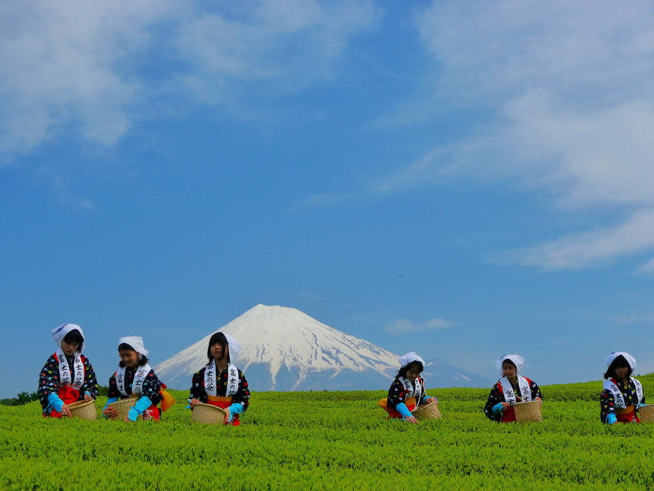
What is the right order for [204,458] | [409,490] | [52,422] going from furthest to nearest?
[52,422]
[204,458]
[409,490]

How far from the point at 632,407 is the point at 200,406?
7.00 metres

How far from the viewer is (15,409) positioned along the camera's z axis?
14.3m

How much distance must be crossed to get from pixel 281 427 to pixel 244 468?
384cm

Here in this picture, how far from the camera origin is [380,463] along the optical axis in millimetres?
6500

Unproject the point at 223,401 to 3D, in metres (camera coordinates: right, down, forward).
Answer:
(-1.52, 2.29, 8.71)

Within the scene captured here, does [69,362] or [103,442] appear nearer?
[103,442]

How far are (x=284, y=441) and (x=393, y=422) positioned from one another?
2527 mm

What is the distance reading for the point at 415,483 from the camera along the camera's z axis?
553 cm

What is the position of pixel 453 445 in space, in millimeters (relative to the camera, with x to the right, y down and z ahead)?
(1637, 2577, 7660)

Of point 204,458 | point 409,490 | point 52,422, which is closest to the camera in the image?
point 409,490

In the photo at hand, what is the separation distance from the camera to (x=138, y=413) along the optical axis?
28.1 ft

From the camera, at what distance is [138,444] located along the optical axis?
6.82m

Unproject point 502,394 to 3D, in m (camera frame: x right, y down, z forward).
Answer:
(2.97, 2.53, 10.05)

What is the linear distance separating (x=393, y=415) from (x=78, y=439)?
5.21m

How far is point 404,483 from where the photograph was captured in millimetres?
5488

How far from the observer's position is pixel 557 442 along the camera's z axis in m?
7.94

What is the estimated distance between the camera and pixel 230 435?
781 cm

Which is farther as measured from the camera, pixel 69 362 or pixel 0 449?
pixel 69 362

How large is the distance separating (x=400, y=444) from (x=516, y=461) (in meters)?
1.43

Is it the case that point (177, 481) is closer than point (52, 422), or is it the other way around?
point (177, 481)

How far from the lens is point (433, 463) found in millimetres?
6570

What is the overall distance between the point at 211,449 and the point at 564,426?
613 cm
